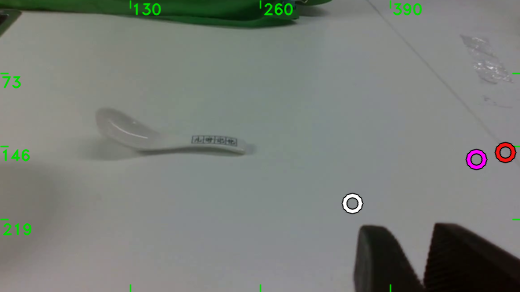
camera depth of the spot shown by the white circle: 12.8 inches
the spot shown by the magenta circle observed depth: 15.2 inches
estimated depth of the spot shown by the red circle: 15.8 inches
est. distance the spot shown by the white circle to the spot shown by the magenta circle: 5.8 inches
